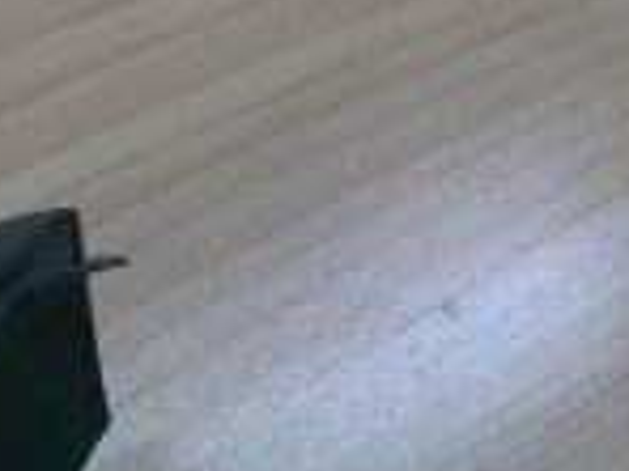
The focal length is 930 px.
Compute the depth of the spot at (x=108, y=316) in camera coordinates. (Unit: m) Leave out the unit. Answer: 0.133
Tell me which of the spot at (x=486, y=273) and the spot at (x=303, y=6) is more distant from the lens. Answer: spot at (x=303, y=6)
Which is further off, the spot at (x=482, y=273) or the spot at (x=614, y=6)? Answer: spot at (x=614, y=6)
Assess if the spot at (x=257, y=422) is at a larger distance from the camera than the spot at (x=57, y=95). (Y/N) Answer: N
Determine the distance from the spot at (x=257, y=422) to the spot at (x=482, y=273). (Unit: m) Leave out the unit. Answer: 0.041
How far apart, point to point, are the spot at (x=108, y=316) and the spot at (x=303, y=6) (m)? Leave out the unit. Answer: 0.067
